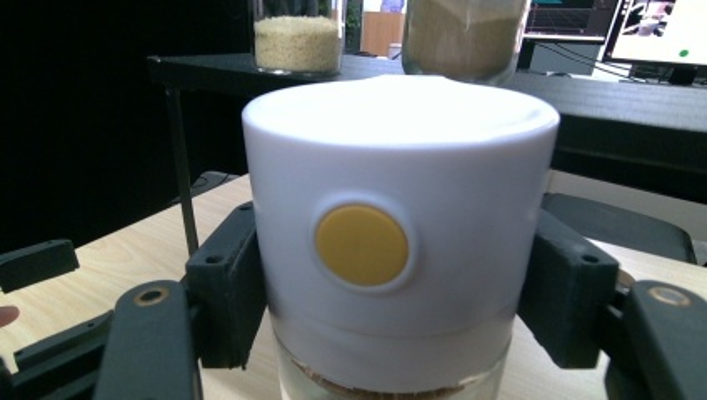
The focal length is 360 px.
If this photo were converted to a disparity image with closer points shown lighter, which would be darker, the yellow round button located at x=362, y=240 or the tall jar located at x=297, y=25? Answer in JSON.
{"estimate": "the tall jar"}
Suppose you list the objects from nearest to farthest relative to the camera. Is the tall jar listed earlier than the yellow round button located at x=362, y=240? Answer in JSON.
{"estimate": "no"}
